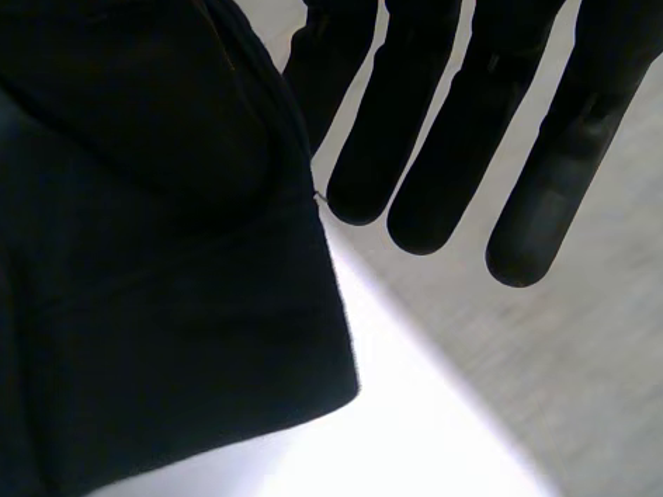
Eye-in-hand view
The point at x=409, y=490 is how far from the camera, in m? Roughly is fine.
0.48
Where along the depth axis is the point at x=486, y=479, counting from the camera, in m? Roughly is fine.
0.60
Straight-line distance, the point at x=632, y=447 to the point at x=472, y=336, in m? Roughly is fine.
0.21
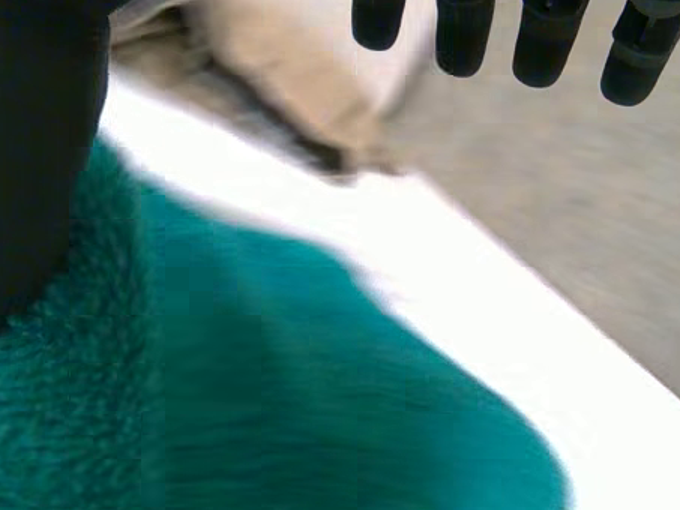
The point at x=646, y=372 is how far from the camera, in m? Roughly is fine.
0.60
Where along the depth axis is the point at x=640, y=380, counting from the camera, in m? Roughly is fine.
0.56
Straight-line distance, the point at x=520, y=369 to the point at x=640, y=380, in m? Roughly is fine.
0.23
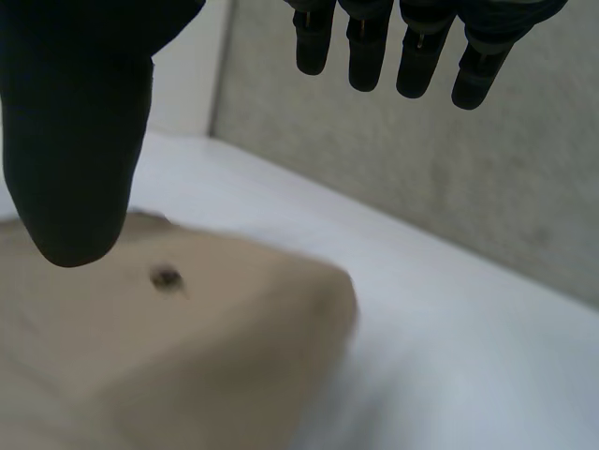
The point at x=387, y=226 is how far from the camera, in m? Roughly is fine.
0.64
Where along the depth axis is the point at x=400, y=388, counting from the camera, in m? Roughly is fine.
0.28
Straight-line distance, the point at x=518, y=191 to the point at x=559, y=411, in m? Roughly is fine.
0.38
